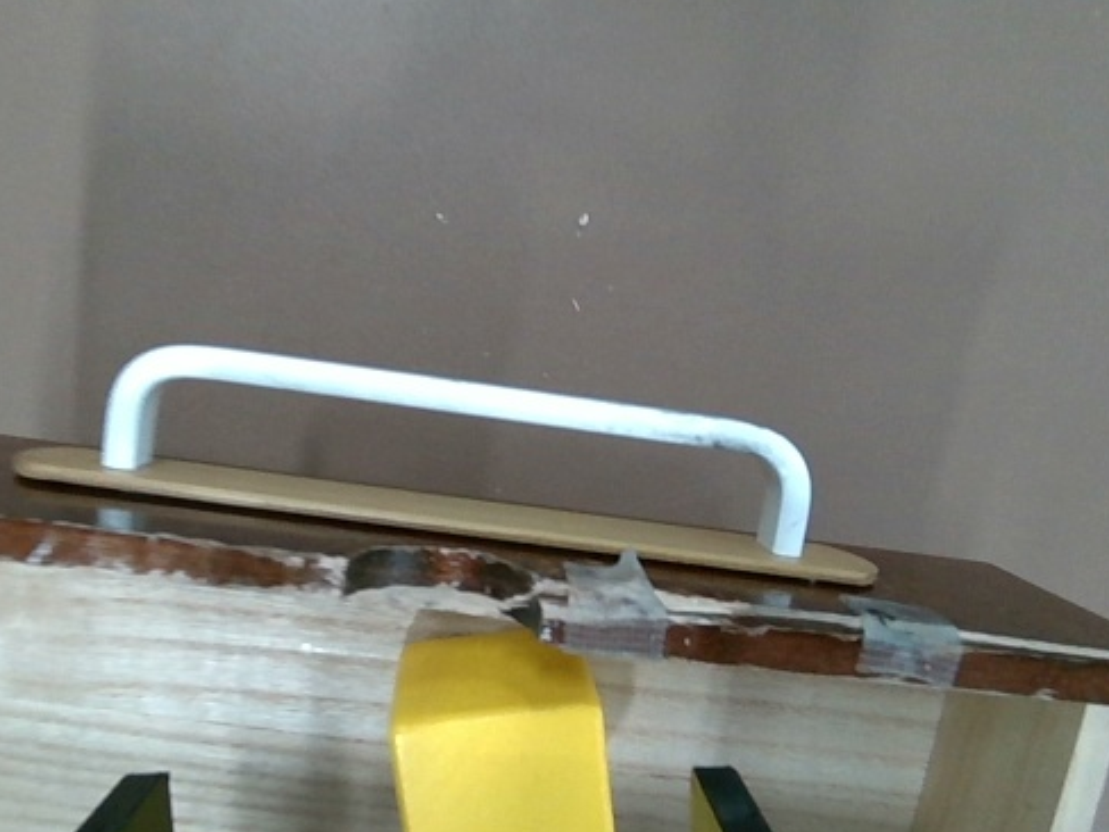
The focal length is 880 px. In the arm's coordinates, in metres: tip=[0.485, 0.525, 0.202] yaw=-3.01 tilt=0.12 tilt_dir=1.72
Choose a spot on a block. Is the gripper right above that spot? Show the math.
Block: pixel (501, 776)
Spot straight below the gripper: (443, 679)
Gap right in the picture ≈ 0.013 m
Gap up in the picture ≈ -0.018 m
Picture right, in the arm's axes = (cos(yaw), sin(yaw)) = (cos(-3.01), sin(-3.01)) = (-0.991, -0.131)
Picture up, in the arm's axes = (-sin(yaw), cos(yaw)) = (0.131, -0.991)
Move = gap right · picture right + gap up · picture up = 0.013 · (-0.991, -0.131) + (-0.018) · (0.131, -0.991) = (-0.015, 0.016) m
New position = tip + move = (0.485, 0.525) + (-0.015, 0.016) = (0.470, 0.541) m
Length of the move = √((-0.015)² + 0.016²) = 0.022 m
Lined up (within 0.02 m)? 0.022 ≥ 0.02, so no
